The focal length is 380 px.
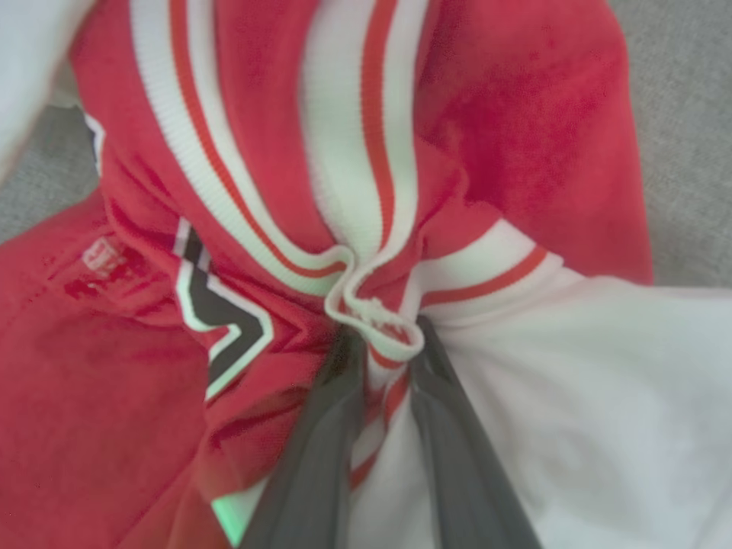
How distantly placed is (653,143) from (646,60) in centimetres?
2.5

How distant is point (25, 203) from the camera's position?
0.11 metres

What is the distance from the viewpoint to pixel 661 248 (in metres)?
0.10

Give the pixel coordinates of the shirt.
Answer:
(515, 115)

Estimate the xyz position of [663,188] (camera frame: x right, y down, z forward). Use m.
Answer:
(0.082, -0.024, 0.096)

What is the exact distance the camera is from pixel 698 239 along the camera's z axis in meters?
0.10

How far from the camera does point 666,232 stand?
0.10 metres

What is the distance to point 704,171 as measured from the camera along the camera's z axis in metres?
0.10

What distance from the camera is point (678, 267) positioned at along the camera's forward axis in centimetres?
9.5

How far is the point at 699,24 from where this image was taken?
0.324 feet

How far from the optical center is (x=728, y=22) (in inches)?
3.90

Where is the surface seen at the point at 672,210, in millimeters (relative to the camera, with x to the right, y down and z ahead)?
(84, -18, 95)
